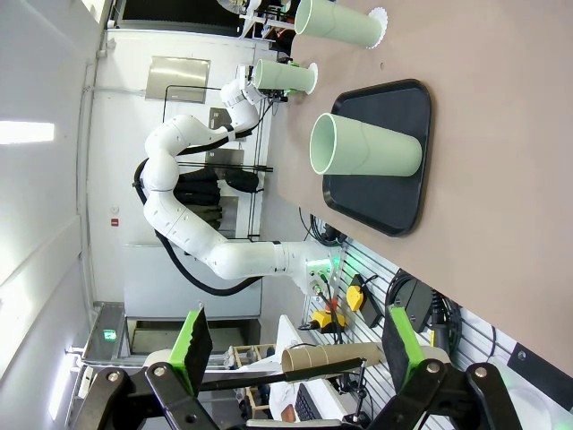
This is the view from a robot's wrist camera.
Measure the width of the cup at x=346, y=147 from the image.
about 0.072 metres
Along the viewing direction, how far away is the cup at x=346, y=147?
about 0.415 metres
Depth of the tray from the viewer?
about 0.574 metres
